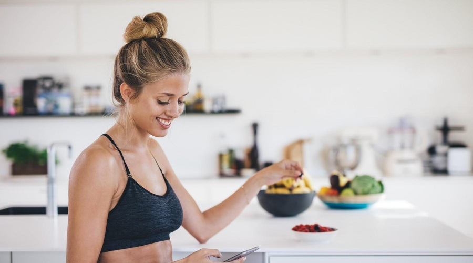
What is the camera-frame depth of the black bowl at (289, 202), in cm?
213.1
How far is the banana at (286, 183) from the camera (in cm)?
216.0
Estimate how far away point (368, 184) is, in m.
2.307
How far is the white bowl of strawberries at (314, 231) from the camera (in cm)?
165.6
